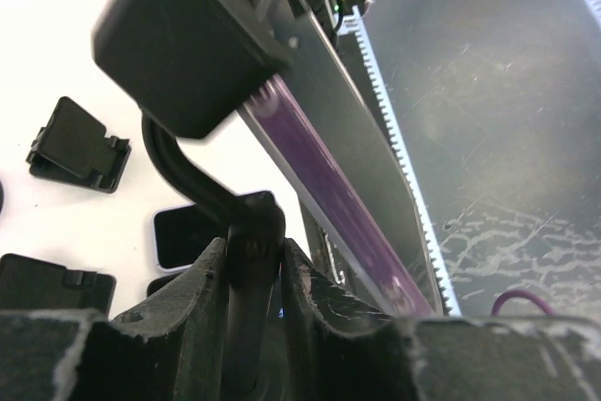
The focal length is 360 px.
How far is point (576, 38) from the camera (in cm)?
51.2
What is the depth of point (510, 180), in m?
0.441
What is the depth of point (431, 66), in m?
0.499
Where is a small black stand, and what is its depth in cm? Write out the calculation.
Pixel: (78, 158)
Opposite edges: (41, 130), (120, 179)
Apparent span = √((120 - 41)² + (179 - 130)²) = 93 px
Physical span ≈ 10.5 cm
Distance = focal length × physical span / apparent span = 360 × 10.5 / 93 = 40.6 cm
